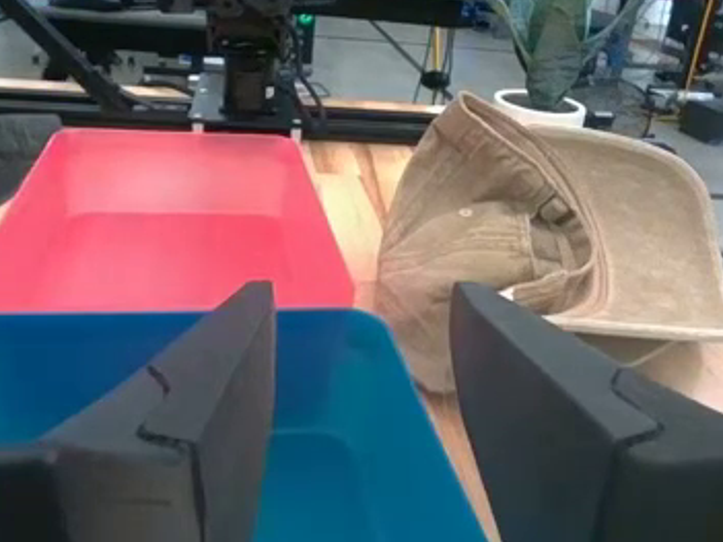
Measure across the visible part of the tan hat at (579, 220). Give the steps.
Actual size ≈ 21.7 cm
Edge pixels: (381, 255), (710, 198)
Apparent size = √((710 - 381)² + (255 - 198)²) = 334 px
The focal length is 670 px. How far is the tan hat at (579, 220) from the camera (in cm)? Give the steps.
Depth = focal length · actual size / apparent size = 670 · 21.7 / 334 = 43.5 cm
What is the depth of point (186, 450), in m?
0.06
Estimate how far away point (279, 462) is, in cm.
33.8
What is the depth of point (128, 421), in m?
0.06
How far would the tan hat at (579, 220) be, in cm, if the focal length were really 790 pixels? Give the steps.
Depth = focal length · actual size / apparent size = 790 · 21.7 / 334 = 51.3 cm
